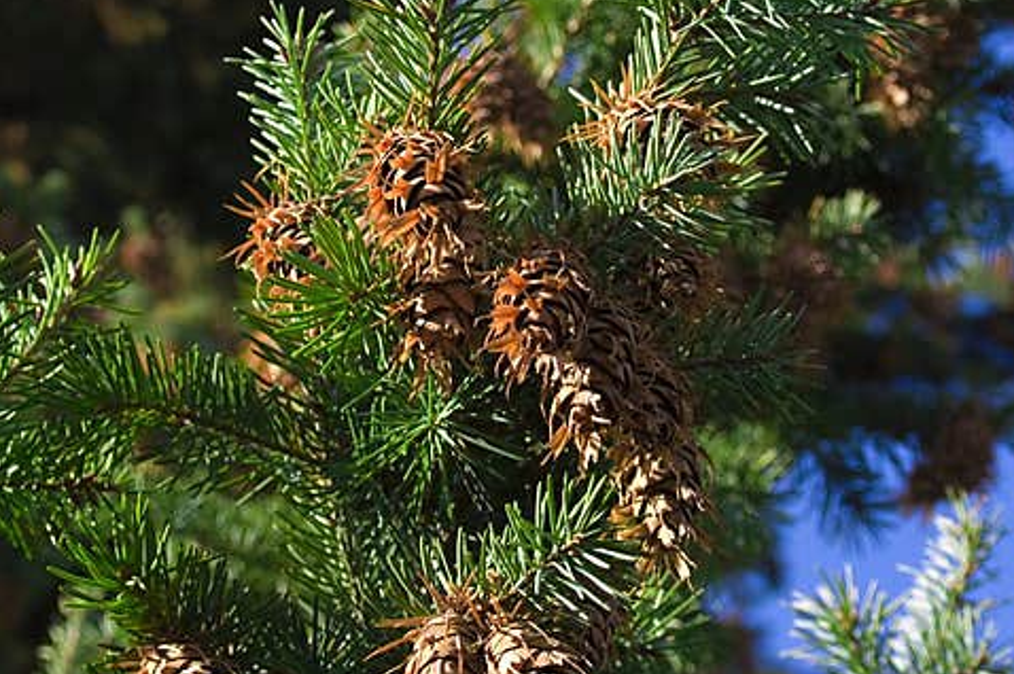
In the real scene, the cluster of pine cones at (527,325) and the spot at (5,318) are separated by 16 centimeters, point to point.
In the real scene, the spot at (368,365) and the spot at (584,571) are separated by 11 centimeters, point to point.
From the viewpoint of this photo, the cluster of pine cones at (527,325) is 68 centimeters away.
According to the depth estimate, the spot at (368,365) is 75 centimeters from the camera.
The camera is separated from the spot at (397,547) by 76 centimeters.
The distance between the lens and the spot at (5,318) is 71 centimeters.
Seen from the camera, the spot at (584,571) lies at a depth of 69 centimeters.
